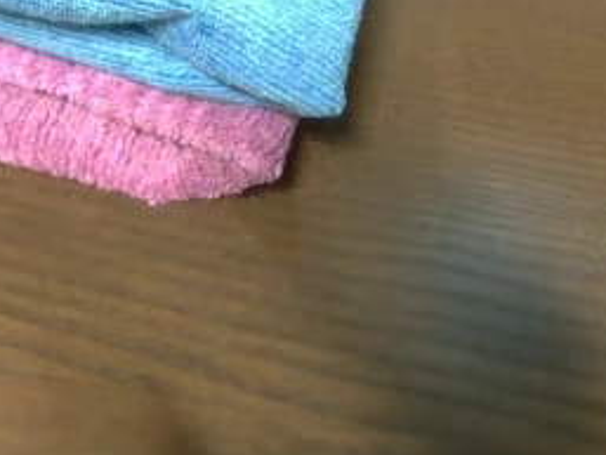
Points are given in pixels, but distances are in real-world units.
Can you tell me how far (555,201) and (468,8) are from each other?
8.0 cm

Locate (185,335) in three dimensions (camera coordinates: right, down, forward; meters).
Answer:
(-0.031, 0.029, 0.200)

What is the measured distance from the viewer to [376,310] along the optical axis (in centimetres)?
20.5

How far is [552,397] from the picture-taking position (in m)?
0.193

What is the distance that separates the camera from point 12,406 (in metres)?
0.189

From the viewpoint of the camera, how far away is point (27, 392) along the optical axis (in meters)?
0.191

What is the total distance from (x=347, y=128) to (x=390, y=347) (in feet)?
0.238

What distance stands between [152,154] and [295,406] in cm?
7.9

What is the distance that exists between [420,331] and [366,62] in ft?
0.311

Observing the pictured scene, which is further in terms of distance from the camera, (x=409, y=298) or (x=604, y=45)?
(x=604, y=45)

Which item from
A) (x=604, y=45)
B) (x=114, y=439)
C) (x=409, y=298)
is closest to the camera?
(x=114, y=439)

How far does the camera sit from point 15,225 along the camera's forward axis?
0.710 feet

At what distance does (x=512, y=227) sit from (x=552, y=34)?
0.079 metres

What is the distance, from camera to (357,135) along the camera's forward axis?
0.772 feet

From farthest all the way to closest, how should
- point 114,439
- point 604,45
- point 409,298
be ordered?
point 604,45 > point 409,298 > point 114,439

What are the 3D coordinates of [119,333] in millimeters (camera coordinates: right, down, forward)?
(-49, 28, 200)

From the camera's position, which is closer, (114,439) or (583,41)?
(114,439)

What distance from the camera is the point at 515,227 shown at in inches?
8.64

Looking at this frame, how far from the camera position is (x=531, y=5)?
10.45 inches

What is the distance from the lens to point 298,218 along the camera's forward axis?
220 millimetres

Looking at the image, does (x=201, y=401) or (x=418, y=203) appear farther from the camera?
(x=418, y=203)

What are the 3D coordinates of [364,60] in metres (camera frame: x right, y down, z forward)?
(0.020, -0.054, 0.252)

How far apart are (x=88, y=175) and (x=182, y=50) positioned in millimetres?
51
